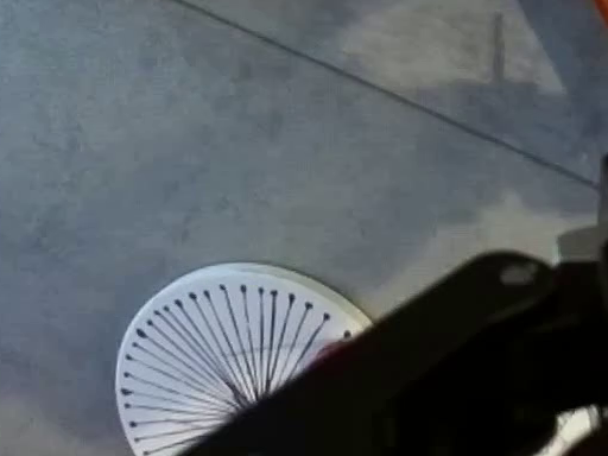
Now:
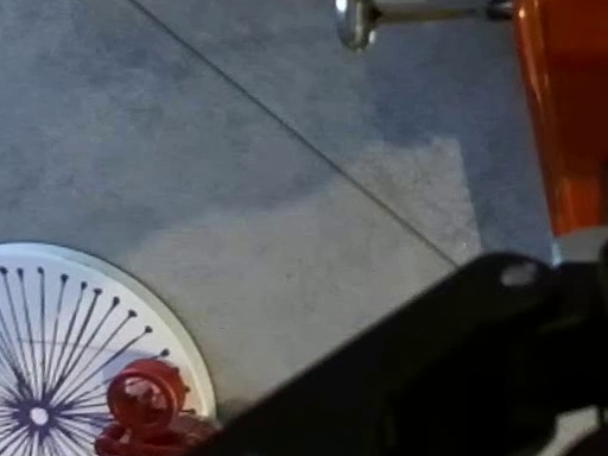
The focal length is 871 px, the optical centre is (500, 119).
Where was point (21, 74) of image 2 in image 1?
[157, 117]
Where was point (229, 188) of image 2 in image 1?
[357, 166]
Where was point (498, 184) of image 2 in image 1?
[598, 86]
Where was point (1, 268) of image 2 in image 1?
[191, 294]
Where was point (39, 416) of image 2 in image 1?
hidden
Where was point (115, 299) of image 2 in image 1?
[291, 296]
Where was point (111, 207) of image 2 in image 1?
[263, 214]
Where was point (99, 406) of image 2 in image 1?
hidden
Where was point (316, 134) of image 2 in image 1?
[417, 92]
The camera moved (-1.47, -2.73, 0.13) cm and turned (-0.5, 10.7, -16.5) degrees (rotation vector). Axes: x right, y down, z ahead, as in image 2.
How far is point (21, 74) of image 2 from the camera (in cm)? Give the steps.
Match in image 1: (157, 117)
Lens distortion: small
Without the rotation = (157, 117) rotated by (0.5, -10.7, 16.5) degrees = (-28, -23)
Disparity in y = -23 − 74 = -97 px
Pixels from centre = -23 − 119 = -142 px
Depth = (focal length × move down − pixels from centre × move ahead) / disparity = (871 × (-2.73) − (-142) × 0.13) / (-97) = (-2377.83 − (-18.46)) / (-97) = -2359.37 / (-97) = 24.3 cm
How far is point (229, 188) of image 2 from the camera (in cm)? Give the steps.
Match in image 1: (357, 166)
Lens distortion: small
Without the rotation = (357, 166) rotated by (0.5, -10.7, 16.5) degrees = (178, 92)
Disparity in y = 92 − 188 = -96 px
Pixels from centre = 92 − 119 = -27 px
Depth = (focal length × move down − pixels from centre × move ahead) / disparity = (871 × (-2.73) − (-27) × 0.13) / (-96) = (-2377.83 − (-3.51)) / (-96) = -2374.32 / (-96) = 24.7 cm
